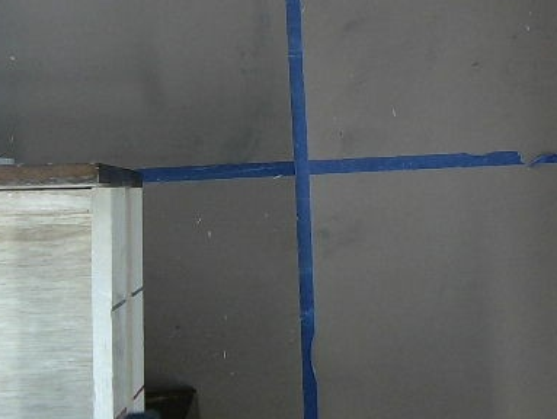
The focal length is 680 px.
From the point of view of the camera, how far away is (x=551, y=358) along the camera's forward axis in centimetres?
48.5

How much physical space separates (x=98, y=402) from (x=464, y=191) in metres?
0.282

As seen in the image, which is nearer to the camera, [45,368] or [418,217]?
[45,368]

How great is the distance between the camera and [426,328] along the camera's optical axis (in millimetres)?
484

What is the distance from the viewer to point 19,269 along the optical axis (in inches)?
14.34

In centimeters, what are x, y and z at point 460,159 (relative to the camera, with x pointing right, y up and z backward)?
(12.7, 3.5, -46.7)

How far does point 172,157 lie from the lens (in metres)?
0.472

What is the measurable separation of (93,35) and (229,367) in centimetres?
25.0

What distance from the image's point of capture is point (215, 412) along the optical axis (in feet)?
1.626

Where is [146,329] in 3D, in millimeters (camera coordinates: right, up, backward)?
(-94, -85, -489)

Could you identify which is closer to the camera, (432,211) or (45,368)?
(45,368)

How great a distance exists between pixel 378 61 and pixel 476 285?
0.569 feet

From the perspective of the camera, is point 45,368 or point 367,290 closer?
point 45,368

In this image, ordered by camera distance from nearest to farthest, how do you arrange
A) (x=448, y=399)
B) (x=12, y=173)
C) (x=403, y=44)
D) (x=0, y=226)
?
(x=12, y=173), (x=0, y=226), (x=403, y=44), (x=448, y=399)

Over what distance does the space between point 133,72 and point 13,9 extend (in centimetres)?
9.0

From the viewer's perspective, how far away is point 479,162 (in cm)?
46.7

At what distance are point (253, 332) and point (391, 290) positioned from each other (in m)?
0.103

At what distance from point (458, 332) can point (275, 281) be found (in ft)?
0.448

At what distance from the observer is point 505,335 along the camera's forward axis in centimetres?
48.4

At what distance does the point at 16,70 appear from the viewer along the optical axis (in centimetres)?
46.7

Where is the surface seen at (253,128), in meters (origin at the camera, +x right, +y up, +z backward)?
(-0.017, 0.056, -0.468)

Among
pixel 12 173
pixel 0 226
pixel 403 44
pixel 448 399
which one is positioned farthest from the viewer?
pixel 448 399

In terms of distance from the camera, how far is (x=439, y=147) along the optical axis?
18.37 inches
